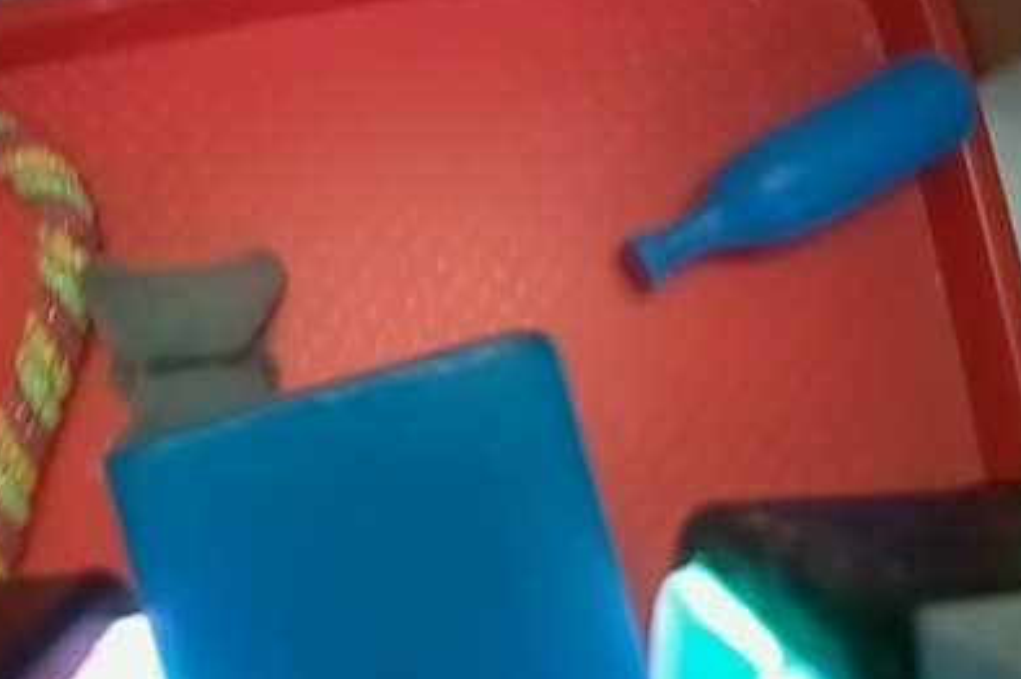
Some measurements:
In the image, the blue bottle-shaped toy located at (812,174) is, relative to the red tray located at (408,34), on the right.
The horizontal direction the blue bottle-shaped toy located at (812,174) must move in the image to reach the grey plush toy located at (187,320) is left.
The vertical direction in the picture that takes the red tray located at (408,34) to the grey plush toy located at (187,320) is down.
The red tray located at (408,34) is the target; the vertical direction the blue bottle-shaped toy located at (812,174) needs to travel in the image is up.
